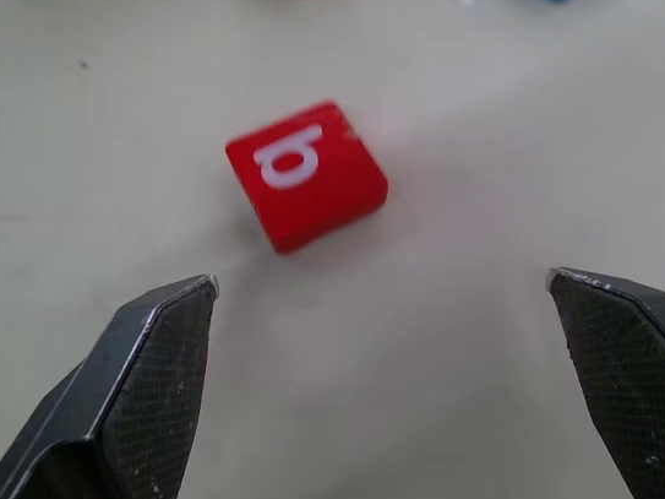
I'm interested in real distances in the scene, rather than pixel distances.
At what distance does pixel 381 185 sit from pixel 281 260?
0.030 metres

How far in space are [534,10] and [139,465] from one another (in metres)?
0.160

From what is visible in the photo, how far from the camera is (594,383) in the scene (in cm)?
8.3

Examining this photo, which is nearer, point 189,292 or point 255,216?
point 189,292

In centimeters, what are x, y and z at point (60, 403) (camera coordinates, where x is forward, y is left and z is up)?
(6.0, 3.4, -1.9)

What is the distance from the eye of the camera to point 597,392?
0.082 metres

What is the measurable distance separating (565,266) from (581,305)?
0.019 m

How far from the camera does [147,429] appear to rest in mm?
66

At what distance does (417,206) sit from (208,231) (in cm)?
5.3

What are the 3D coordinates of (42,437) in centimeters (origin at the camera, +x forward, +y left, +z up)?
(5.6, 3.4, -2.2)

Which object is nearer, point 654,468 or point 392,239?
point 654,468

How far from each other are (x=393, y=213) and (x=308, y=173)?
0.079 feet

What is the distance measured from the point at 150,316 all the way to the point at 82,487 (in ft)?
0.079

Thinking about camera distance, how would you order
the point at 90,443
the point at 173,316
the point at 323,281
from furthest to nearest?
the point at 323,281 → the point at 173,316 → the point at 90,443

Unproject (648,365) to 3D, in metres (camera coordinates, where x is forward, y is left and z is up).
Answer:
(0.068, -0.046, -0.017)

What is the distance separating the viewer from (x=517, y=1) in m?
0.150

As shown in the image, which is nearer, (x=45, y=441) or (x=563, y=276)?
(x=45, y=441)

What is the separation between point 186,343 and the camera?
0.083m

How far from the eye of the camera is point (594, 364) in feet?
0.272

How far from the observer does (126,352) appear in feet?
0.216

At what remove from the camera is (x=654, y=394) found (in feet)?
0.219

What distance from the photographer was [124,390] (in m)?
0.062

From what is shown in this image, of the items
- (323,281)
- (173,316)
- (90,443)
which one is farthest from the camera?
(323,281)
